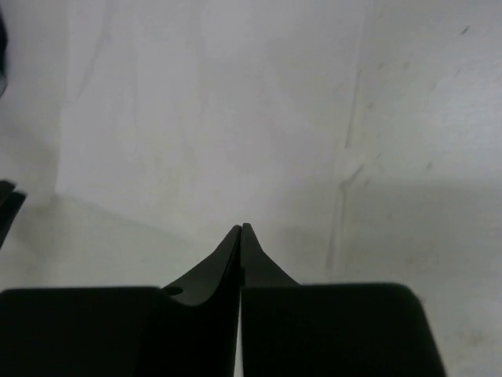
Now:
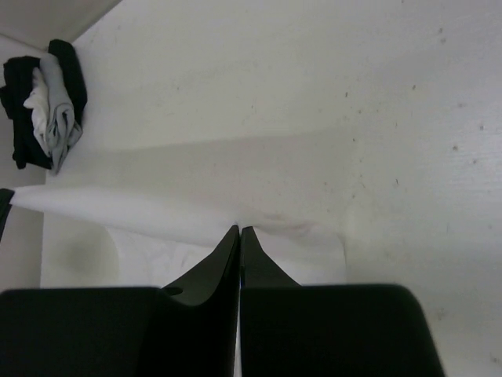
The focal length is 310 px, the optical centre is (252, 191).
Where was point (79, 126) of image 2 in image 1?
[2, 74]
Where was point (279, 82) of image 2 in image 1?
[265, 19]
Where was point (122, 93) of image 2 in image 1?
[53, 32]
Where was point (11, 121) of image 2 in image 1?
out of view
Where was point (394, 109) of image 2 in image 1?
[432, 62]
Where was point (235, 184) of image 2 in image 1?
[207, 157]
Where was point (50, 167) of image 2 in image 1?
out of view
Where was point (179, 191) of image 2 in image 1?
[135, 163]
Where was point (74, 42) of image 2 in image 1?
out of view
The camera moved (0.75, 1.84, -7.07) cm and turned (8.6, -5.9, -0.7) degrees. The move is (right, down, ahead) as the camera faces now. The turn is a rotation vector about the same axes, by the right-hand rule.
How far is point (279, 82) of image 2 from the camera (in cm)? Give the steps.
In image 1: (265, 19)
Lens distortion: small
Without the rotation = (265, 19) rotated by (-8.6, 5.9, 0.7) degrees = (297, 75)
Parallax in x = 297 − 279 = 18 px
Pixels from centre = 297 − 252 = 45 px
Depth = (focal length × move right − pixels from centre × move ahead) ÷ parallax = (310 × 0.75 − 45 × (-7.07)) ÷ 18 = (232.5 − (-318.15)) ÷ 18 = 550.65 ÷ 18 = 30.6 cm
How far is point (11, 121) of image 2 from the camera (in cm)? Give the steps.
In image 1: out of view, so can't triangulate
Depth by eye ≈ 69.4 cm
